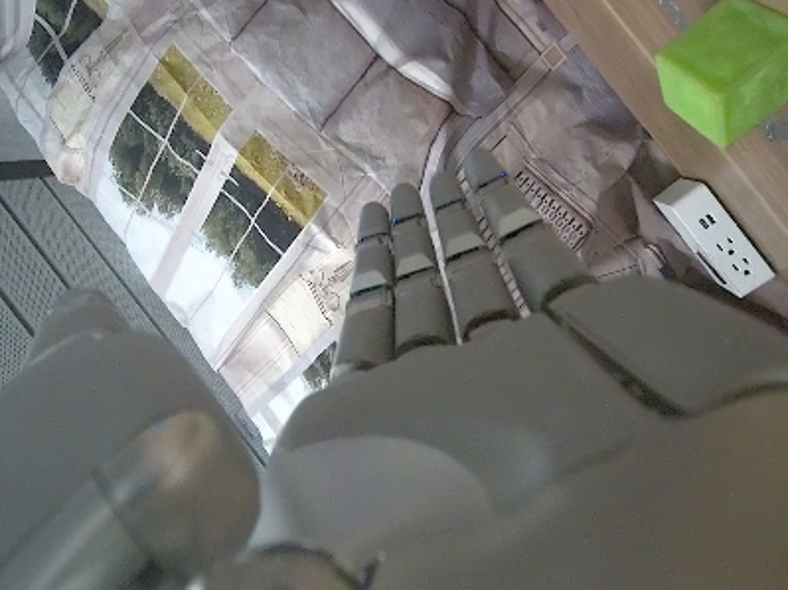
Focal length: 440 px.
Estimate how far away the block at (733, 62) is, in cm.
26.6
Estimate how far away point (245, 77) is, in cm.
66.9
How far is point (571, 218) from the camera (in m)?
0.62
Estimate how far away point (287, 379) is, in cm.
83.4
